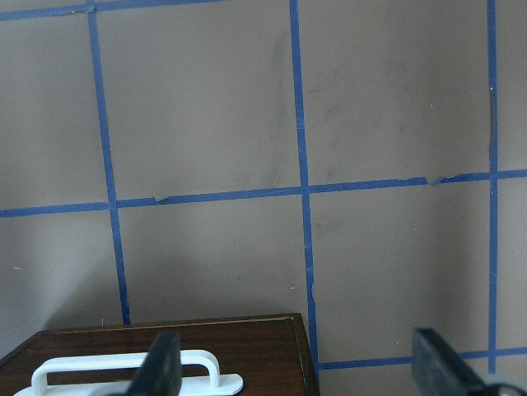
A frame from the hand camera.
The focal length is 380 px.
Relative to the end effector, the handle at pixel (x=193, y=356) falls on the left.
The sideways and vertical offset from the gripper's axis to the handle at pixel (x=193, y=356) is 3in left and 4in down.
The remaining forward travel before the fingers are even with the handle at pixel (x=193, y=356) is 7in.
